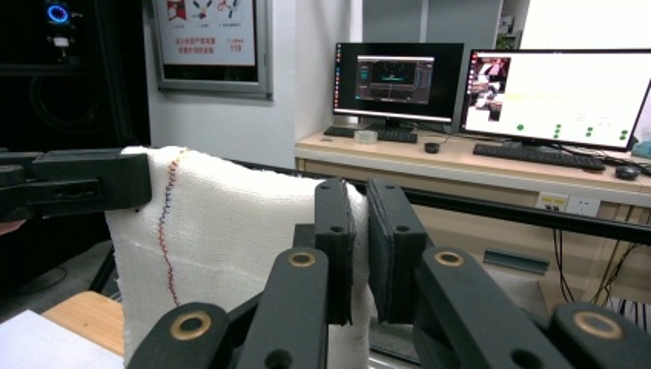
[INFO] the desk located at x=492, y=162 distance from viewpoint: 4.0 feet
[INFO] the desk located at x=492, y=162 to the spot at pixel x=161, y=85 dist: 4.9 feet
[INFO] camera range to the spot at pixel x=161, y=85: 5.2 feet
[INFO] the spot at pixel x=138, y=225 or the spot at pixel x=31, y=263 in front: the spot at pixel x=138, y=225
